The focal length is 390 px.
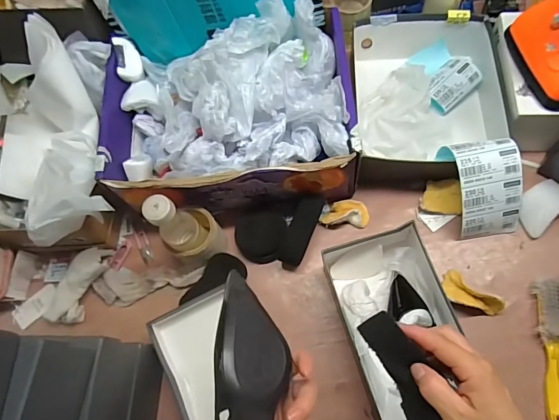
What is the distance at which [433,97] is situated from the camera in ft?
2.42

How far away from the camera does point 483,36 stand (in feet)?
2.39

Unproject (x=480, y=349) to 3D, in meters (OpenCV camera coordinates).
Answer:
(0.344, 0.238, 0.612)

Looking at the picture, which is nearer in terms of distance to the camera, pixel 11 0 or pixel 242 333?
pixel 242 333

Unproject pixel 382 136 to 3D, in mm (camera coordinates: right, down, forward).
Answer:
(187, -130, 691)

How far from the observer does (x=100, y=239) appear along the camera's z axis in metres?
0.69

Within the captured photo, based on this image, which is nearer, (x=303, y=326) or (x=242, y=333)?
(x=242, y=333)

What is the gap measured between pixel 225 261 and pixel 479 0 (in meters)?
0.76

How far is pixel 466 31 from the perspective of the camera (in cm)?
75.9

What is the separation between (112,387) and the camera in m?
0.50

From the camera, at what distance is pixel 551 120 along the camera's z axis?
62.7 cm

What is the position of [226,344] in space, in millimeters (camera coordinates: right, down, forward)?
(-45, 118, 335)

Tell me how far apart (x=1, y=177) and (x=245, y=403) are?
1.784ft

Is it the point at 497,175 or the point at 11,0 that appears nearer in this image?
the point at 497,175

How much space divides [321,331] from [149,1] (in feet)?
1.97

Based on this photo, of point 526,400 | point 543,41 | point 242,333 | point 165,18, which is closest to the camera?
point 242,333

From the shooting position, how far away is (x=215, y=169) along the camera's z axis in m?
0.63

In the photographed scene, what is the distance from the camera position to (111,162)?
2.135 feet

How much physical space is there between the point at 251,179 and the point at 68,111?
1.054 feet

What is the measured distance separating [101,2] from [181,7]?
12.6cm

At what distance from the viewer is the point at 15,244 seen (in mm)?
705

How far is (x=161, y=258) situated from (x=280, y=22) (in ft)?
1.47

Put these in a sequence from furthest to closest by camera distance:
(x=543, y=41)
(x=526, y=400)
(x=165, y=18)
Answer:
(x=165, y=18), (x=543, y=41), (x=526, y=400)
